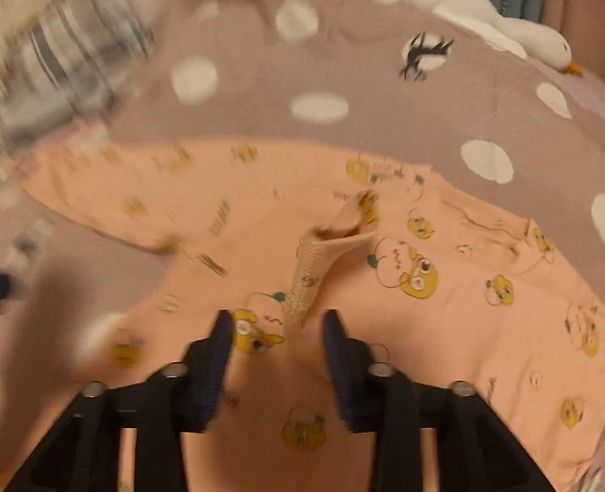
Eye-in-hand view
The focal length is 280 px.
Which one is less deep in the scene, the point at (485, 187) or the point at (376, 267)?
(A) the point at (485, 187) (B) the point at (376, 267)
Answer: (B)
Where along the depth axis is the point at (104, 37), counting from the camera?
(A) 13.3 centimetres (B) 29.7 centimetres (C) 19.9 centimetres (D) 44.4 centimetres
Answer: (D)
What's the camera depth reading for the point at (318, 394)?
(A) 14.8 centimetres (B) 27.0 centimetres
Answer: (A)
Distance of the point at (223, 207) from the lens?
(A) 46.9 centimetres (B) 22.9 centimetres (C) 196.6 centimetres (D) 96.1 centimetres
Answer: (B)
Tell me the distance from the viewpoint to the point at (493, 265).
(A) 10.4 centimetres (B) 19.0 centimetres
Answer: (B)
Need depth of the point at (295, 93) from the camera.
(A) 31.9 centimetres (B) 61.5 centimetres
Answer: (A)
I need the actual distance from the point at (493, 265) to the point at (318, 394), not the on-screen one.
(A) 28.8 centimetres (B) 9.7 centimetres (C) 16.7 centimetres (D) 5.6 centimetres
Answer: (C)
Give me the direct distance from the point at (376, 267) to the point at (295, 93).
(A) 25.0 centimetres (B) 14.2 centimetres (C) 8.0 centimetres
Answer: (A)
